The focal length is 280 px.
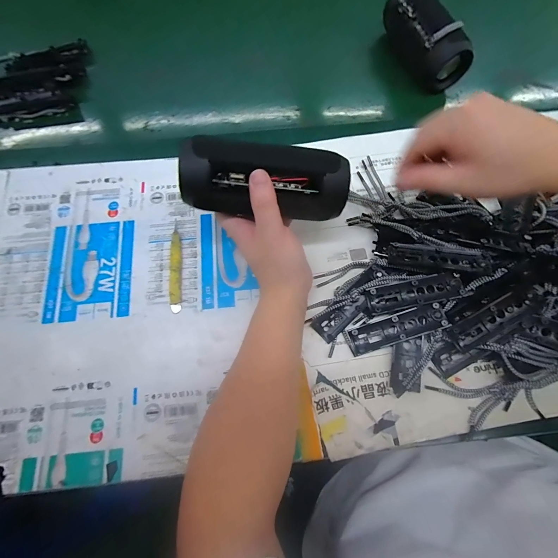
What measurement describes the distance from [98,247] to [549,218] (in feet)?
1.726

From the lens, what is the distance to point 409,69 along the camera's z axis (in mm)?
427

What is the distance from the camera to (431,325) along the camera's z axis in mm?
295

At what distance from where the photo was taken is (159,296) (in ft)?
1.047

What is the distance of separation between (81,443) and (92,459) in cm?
2.0

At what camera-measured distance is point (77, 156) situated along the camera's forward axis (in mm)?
371

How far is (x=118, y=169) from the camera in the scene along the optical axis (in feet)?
1.193

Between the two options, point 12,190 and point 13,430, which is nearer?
point 13,430

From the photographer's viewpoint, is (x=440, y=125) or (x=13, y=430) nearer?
(x=440, y=125)

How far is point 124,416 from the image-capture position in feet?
0.942

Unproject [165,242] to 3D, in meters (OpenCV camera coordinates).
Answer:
(-0.138, -0.044, 0.336)

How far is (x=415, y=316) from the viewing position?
11.80 inches

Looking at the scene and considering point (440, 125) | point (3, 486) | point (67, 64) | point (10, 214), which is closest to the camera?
point (440, 125)

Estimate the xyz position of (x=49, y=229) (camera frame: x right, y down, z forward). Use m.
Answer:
(-0.284, -0.061, 0.342)

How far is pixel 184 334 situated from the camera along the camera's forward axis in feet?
1.011

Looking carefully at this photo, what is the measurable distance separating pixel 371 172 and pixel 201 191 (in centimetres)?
23.1

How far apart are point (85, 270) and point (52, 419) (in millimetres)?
161

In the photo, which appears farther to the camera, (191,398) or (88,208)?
(88,208)

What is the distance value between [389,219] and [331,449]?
26.6cm

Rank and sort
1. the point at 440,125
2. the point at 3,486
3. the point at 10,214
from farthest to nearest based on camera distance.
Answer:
the point at 10,214 > the point at 3,486 > the point at 440,125

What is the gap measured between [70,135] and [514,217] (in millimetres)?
590

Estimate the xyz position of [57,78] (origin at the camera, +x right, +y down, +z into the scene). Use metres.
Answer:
(-0.320, -0.291, 0.400)

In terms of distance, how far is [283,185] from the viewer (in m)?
0.246
